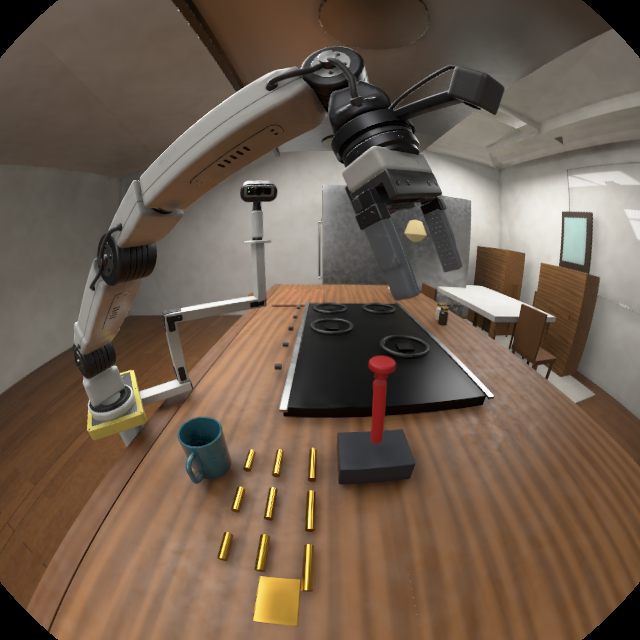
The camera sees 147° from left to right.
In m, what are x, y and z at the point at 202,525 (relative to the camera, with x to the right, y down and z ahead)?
(-0.200, 0.349, 0.288)

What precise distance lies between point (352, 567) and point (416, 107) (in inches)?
20.46

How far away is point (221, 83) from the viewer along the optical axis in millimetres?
1620

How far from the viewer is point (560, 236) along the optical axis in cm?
238.8

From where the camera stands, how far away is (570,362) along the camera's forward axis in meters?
1.991

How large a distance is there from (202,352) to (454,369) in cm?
305.0

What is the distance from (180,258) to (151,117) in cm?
279.0

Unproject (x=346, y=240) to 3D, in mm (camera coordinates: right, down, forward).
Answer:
(343, -1030, 3108)

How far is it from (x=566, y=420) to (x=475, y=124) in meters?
3.700

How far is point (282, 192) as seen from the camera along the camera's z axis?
3.889m

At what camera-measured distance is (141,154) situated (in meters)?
2.879

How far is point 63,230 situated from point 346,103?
5.222 m

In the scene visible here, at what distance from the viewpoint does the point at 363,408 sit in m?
0.586

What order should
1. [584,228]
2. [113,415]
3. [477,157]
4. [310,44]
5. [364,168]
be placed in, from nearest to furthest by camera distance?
1. [364,168]
2. [113,415]
3. [310,44]
4. [584,228]
5. [477,157]

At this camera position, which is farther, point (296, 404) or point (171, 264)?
point (171, 264)

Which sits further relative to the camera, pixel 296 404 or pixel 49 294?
pixel 49 294

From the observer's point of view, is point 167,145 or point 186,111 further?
point 167,145

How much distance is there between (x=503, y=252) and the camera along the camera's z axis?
311.1 cm

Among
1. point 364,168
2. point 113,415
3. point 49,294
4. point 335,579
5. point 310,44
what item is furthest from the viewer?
point 49,294

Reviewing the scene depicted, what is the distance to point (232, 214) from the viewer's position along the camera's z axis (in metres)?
4.004

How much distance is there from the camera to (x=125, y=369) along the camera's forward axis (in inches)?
95.93

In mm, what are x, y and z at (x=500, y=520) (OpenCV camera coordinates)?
(323, 359, 257)

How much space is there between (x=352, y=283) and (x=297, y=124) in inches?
124.17
